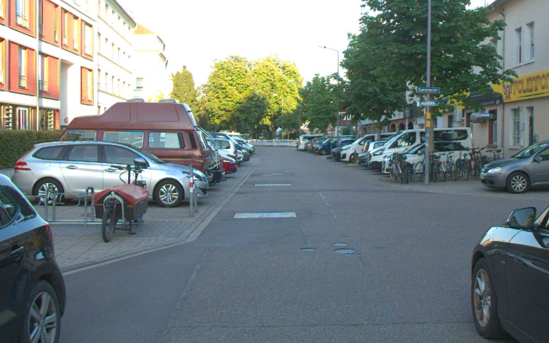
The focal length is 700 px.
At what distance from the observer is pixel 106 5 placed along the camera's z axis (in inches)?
2544

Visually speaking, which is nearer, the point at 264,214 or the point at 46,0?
the point at 264,214

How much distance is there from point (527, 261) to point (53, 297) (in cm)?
332

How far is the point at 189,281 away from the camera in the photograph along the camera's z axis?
771 centimetres

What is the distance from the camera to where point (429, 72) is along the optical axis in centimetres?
2714

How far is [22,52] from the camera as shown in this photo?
42955 millimetres

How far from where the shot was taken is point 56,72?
49.1 meters

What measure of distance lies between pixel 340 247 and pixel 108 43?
2327 inches

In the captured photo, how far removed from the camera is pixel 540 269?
446cm

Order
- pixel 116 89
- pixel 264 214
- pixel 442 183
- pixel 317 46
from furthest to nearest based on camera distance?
pixel 116 89 > pixel 317 46 > pixel 442 183 > pixel 264 214

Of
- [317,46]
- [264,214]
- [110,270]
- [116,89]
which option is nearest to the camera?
[110,270]

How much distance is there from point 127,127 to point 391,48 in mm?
11346

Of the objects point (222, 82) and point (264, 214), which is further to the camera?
point (222, 82)

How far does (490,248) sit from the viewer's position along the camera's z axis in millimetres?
5453

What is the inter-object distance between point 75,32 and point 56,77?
6576 millimetres

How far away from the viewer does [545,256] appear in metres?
4.46

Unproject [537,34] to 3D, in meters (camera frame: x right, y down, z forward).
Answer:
(11.13, -5.50, 29.12)

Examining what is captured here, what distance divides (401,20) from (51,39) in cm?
2911

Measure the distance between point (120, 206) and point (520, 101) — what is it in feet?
80.6

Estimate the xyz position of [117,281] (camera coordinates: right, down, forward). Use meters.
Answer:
(-1.76, 1.17, 8.04)

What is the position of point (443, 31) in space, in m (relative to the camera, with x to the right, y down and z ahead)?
(6.33, -5.02, 26.03)

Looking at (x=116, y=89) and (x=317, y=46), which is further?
(x=116, y=89)

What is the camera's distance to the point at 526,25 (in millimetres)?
30625
